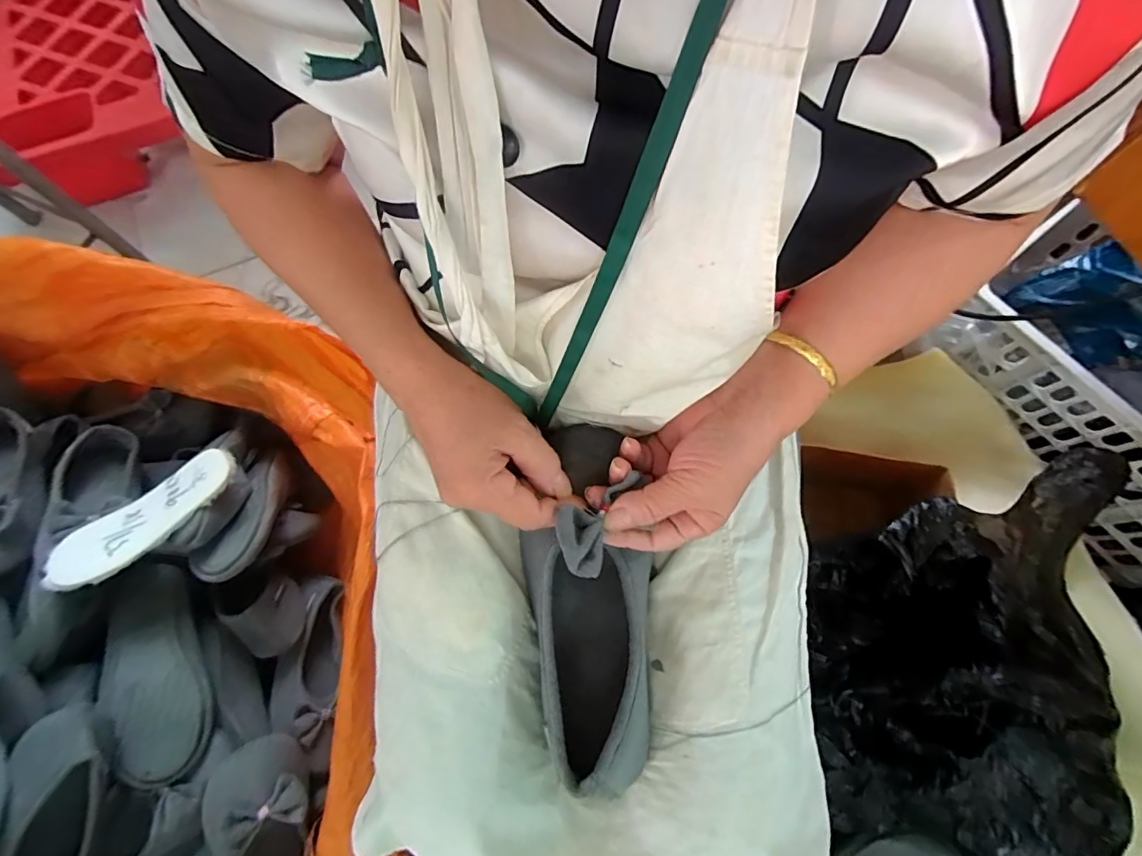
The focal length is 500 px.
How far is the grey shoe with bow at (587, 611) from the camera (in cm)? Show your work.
Edge pixels: (568, 425), (620, 793)
Actual span ≈ 24.7 cm
Apparent span = √((620 − 568)² + (793 − 425)²) = 372 px
Depth = focal length × actual span ÷ apparent span = 500 × 24.7 ÷ 372 = 33.2 cm
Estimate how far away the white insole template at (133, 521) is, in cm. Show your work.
Edge pixels: (42, 584), (237, 464)
Actual span ≈ 26.1 cm
Apparent span = √((237 − 42)² + (584 − 464)²) = 229 px
Depth = focal length × actual span ÷ apparent span = 500 × 26.1 ÷ 229 = 57.0 cm
